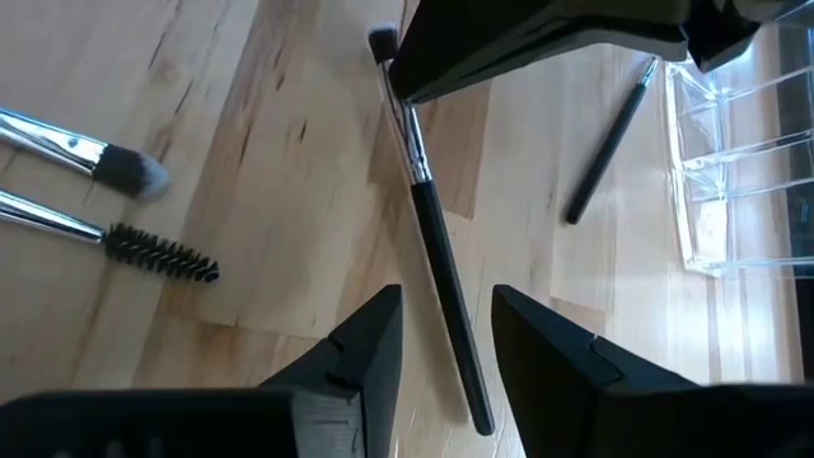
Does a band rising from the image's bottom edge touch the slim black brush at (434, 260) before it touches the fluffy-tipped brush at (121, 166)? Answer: yes
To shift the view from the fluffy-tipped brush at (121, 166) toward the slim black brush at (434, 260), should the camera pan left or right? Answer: right
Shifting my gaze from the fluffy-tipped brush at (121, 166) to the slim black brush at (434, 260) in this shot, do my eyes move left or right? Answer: right
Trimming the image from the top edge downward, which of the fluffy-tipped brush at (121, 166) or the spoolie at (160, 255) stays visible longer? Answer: the spoolie
